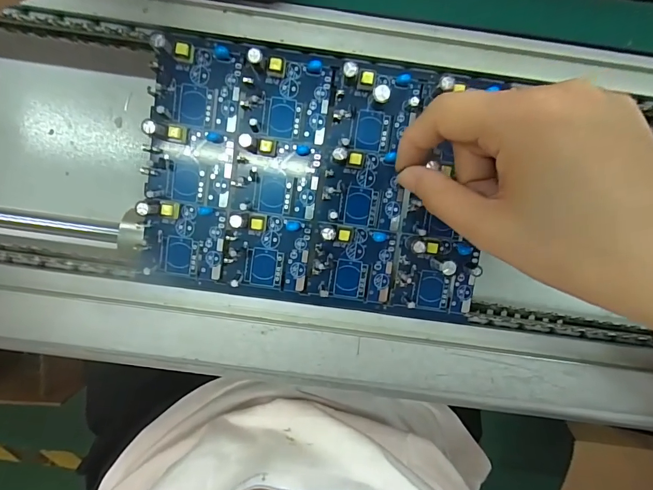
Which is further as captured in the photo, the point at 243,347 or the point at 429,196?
the point at 243,347

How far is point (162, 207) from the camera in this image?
21.7 centimetres

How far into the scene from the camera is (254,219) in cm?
22.0

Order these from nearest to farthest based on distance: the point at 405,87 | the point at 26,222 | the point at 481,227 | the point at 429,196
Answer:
the point at 481,227
the point at 429,196
the point at 405,87
the point at 26,222

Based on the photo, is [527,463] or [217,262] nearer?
[217,262]

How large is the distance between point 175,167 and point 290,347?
120 millimetres

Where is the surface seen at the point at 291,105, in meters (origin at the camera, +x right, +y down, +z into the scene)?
(-0.019, -0.077, 0.221)

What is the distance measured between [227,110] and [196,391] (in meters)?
0.235

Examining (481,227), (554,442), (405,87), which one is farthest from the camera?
(554,442)

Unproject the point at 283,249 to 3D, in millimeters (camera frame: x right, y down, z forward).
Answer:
(-25, 3, 231)

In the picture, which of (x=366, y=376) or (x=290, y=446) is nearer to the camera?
(x=366, y=376)

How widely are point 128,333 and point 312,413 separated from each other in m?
0.133

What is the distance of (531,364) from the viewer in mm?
224

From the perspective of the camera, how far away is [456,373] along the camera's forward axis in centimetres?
22.8

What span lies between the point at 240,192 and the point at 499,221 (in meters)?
0.136

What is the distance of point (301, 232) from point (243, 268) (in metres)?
0.039

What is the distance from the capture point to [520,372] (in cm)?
22.5

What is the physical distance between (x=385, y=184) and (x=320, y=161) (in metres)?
0.039

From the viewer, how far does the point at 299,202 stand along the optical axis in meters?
0.227

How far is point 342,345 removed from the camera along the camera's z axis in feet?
0.739

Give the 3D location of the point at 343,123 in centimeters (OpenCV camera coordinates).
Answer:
(0.9, -6.8, 22.2)

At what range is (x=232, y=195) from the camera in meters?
0.226

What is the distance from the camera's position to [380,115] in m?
0.222
